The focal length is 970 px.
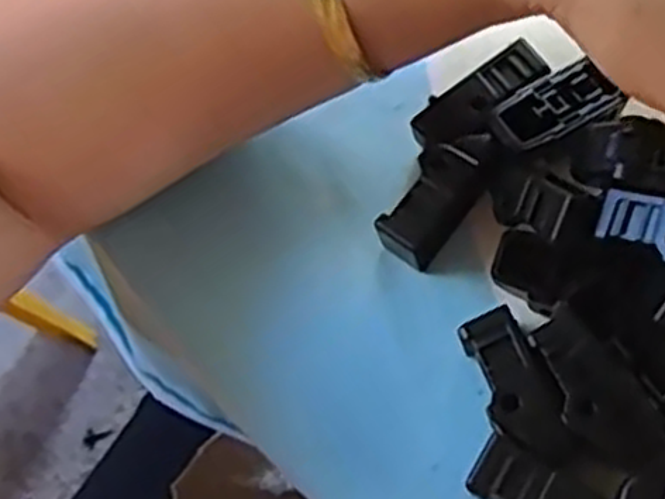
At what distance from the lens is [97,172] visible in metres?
0.315

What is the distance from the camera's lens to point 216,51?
0.979 ft

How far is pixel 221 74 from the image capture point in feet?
0.990

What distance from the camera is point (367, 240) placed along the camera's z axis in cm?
33.5

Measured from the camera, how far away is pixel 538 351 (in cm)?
29.0

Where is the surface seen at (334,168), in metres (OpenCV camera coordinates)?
(0.003, -0.029, 0.346)

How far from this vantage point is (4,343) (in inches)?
49.47

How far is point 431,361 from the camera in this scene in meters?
0.318

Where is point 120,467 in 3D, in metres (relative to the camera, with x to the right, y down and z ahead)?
(-0.119, 0.129, 0.648)

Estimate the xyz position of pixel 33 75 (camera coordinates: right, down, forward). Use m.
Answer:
(-0.083, -0.052, 0.305)

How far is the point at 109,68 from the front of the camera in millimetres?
302

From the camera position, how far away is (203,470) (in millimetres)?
496
